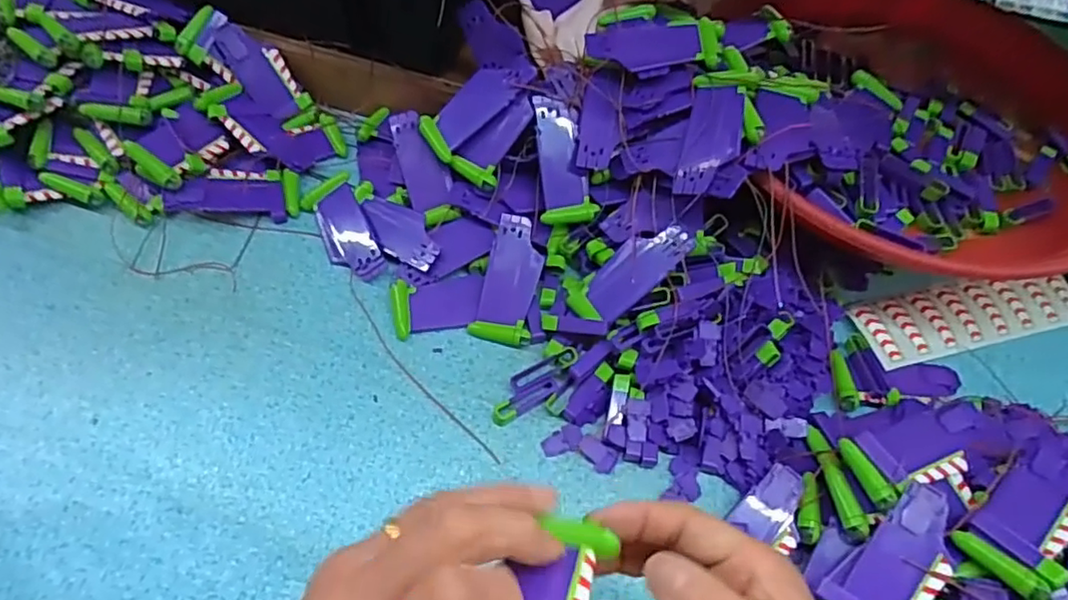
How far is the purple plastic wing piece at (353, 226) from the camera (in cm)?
46.2
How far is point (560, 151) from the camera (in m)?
0.44
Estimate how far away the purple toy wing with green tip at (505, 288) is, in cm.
44.0
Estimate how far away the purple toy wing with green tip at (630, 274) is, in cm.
42.8
